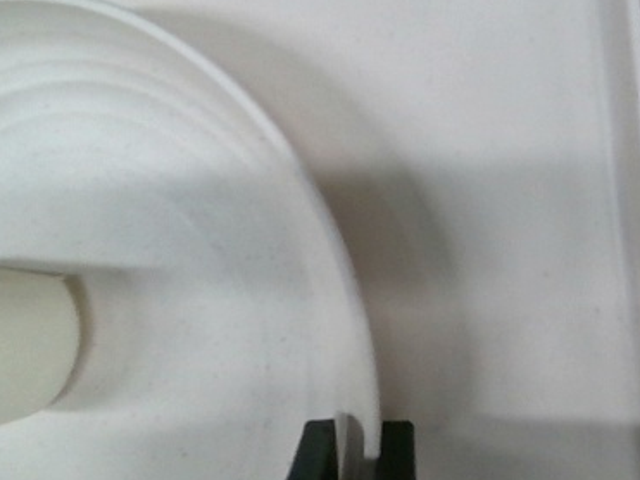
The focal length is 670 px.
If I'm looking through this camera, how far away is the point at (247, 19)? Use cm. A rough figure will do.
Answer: 18 cm
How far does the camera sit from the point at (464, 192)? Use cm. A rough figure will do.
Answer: 16 cm
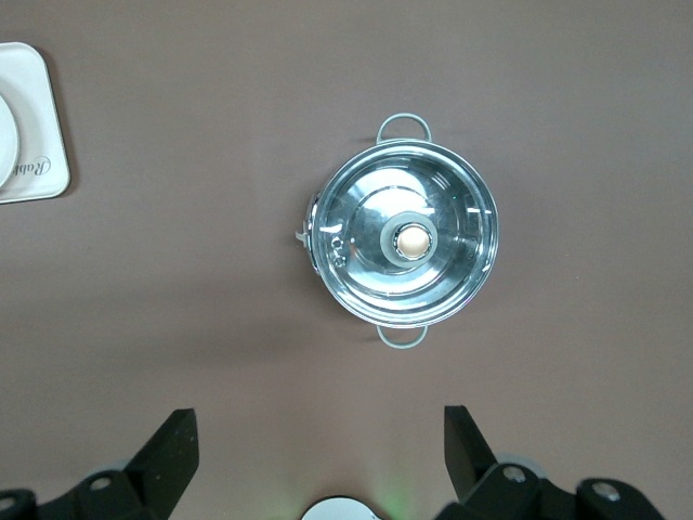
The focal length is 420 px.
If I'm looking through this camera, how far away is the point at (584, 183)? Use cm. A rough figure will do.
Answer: 67 cm
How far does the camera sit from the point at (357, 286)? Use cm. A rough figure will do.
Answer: 58 cm
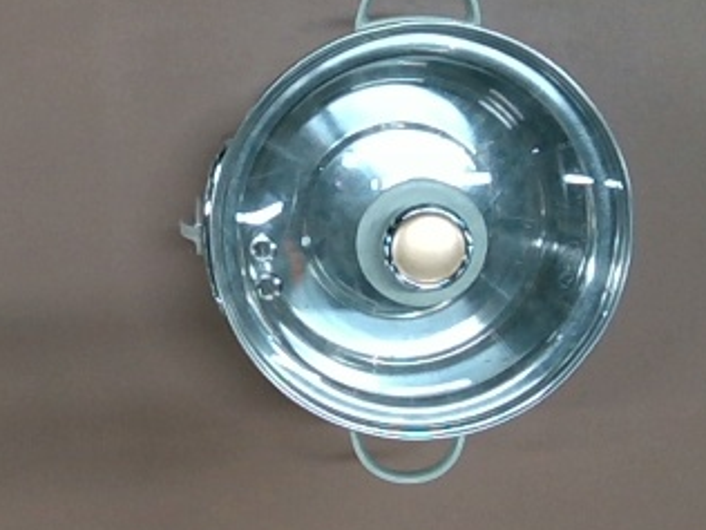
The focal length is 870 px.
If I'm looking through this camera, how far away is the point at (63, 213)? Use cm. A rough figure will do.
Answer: 62 cm
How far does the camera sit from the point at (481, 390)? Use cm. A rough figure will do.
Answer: 55 cm
